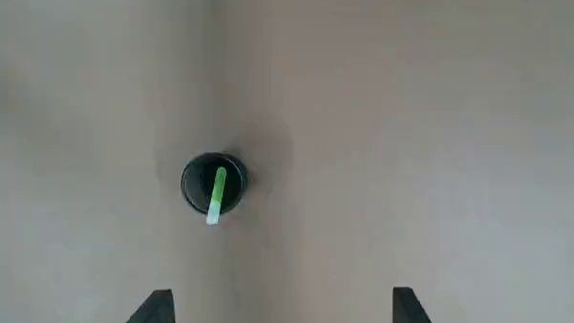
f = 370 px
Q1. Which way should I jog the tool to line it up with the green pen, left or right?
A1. Left.

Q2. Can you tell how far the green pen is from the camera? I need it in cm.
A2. 51.6 centimeters.

